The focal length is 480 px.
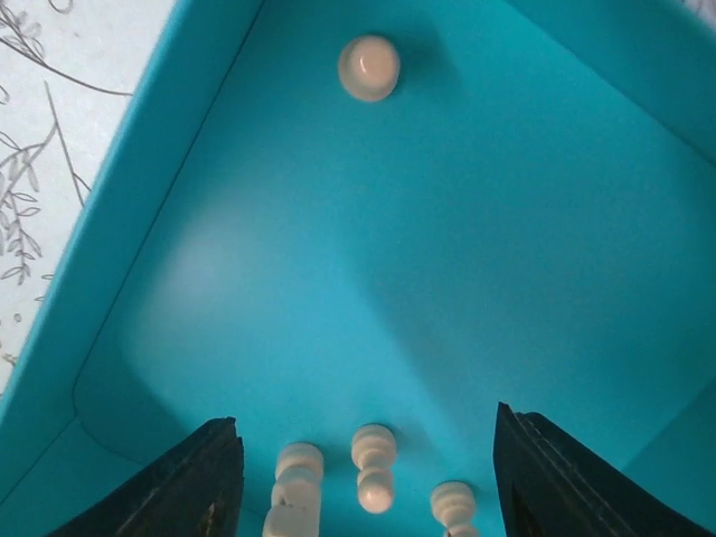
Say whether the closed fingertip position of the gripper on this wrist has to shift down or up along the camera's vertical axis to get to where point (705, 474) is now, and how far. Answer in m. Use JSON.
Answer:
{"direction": "down", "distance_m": 0.030}

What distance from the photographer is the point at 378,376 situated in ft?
0.52

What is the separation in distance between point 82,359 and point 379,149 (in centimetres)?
11.1

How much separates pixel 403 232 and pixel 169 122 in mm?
70

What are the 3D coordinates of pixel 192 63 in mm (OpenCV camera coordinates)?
(-31, -39, 92)

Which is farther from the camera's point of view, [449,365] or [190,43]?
[449,365]

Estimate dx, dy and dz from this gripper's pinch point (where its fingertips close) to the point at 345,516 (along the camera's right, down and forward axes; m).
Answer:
(-0.009, 0.059, 0.085)

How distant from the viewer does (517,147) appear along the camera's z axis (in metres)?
0.13

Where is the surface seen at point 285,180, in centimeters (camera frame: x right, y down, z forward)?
(-2.0, -2.5, 13.6)

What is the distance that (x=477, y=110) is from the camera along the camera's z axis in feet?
0.43

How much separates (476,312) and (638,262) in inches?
2.05

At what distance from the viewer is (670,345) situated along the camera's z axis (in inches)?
6.16

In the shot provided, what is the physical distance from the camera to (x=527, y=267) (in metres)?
0.15

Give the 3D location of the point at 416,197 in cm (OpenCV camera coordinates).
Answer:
(1.7, -2.0, 13.8)

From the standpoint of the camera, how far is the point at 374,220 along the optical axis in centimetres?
14.0

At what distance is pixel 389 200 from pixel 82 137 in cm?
8.7

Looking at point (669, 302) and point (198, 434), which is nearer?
point (198, 434)

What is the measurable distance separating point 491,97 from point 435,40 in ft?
0.07

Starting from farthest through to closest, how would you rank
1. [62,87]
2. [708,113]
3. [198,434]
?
[62,87] → [708,113] → [198,434]

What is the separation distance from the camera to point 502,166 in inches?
5.32

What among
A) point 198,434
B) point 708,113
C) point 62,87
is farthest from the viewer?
point 62,87

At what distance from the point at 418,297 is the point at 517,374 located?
0.04 metres

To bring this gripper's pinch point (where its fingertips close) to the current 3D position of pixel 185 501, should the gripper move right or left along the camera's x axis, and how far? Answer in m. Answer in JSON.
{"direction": "left", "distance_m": 0.029}

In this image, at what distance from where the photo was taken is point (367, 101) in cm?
11.7

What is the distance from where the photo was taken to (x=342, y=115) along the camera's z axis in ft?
0.43

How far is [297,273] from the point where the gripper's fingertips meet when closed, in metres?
0.07
